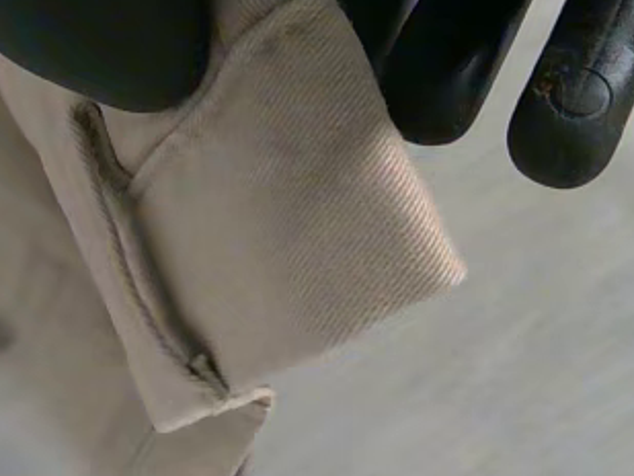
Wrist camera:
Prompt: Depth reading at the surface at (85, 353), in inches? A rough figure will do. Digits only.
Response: 20

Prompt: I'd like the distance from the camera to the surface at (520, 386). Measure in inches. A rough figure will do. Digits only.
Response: 21

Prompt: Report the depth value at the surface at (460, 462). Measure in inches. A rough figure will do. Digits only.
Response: 21

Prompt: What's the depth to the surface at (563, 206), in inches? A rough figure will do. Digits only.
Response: 21

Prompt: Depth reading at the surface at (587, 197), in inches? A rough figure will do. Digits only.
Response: 22

